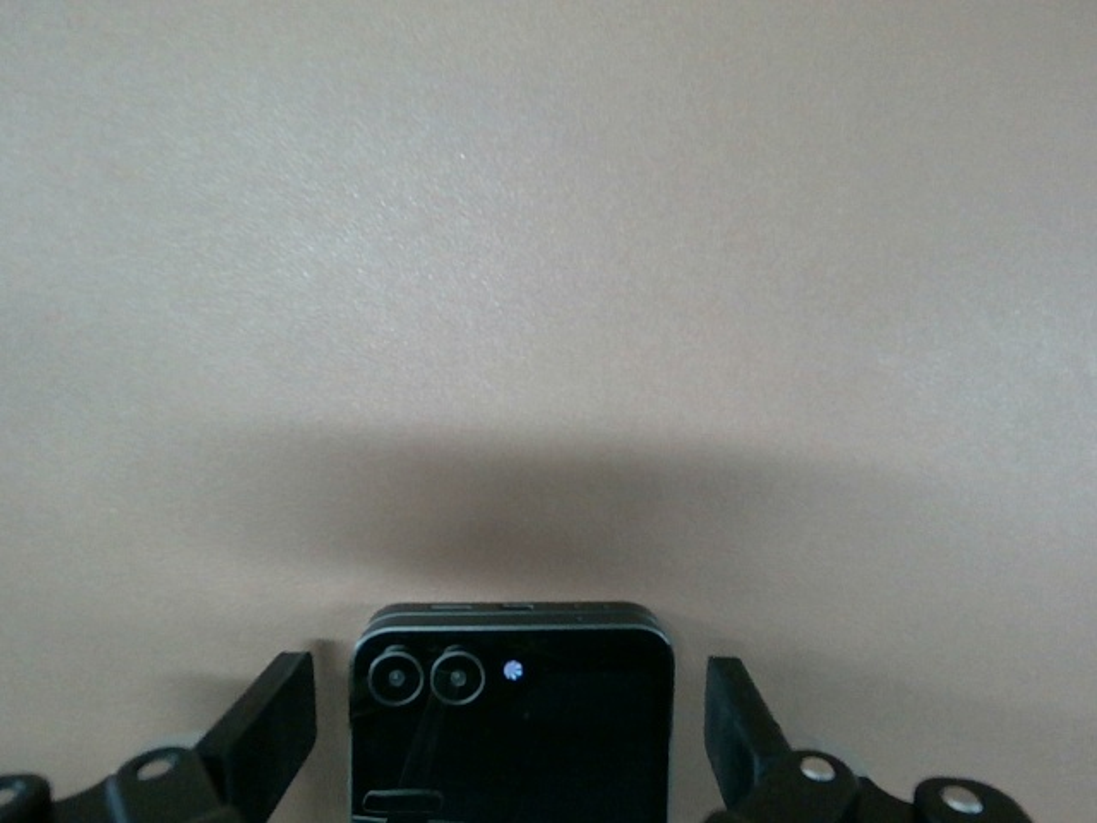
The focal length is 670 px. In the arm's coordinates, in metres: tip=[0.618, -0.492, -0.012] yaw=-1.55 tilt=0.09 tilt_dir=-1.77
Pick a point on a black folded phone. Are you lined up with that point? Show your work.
Black folded phone: pixel (516, 710)
Going straight down, the gripper lands at: (512, 670)
Offset right in the picture ~ 0.000 m
Offset up in the picture ~ 0.004 m
Picture right, in the arm's axes = (cos(yaw), sin(yaw)) = (cos(-1.55), sin(-1.55)) = (0.021, -1.000)
Picture up, in the arm's axes = (-sin(yaw), cos(yaw)) = (1.000, 0.021)
Move = offset right * picture right + offset up * picture up = 0.000 * (0.021, -1.000) + 0.004 * (1.000, 0.021) = (0.004, 0.000) m
New position = tip + move = (0.618, -0.492) + (0.004, 0.000) = (0.622, -0.492) m
Length of the move = sqrt(0.004**2 + 0.000**2) = 0.004 m
Lined up (within 0.02 m)? 0.004 < 0.02, so yes
